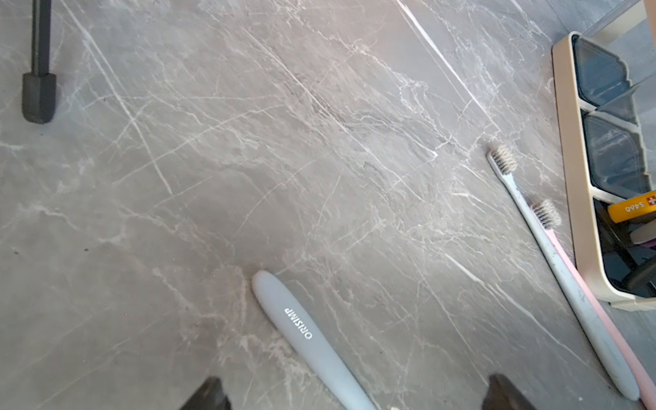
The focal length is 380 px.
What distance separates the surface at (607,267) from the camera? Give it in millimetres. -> Its depth is about 261 millimeters.
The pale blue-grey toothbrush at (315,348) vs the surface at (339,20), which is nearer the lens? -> Closer: the pale blue-grey toothbrush at (315,348)
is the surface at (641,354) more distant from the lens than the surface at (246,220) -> Yes.
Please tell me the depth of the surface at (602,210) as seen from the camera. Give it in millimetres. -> Maybe 274 millimeters.
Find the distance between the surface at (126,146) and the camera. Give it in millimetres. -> Close to 198 millimeters.
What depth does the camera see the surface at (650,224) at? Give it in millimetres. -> Close to 257 millimeters.
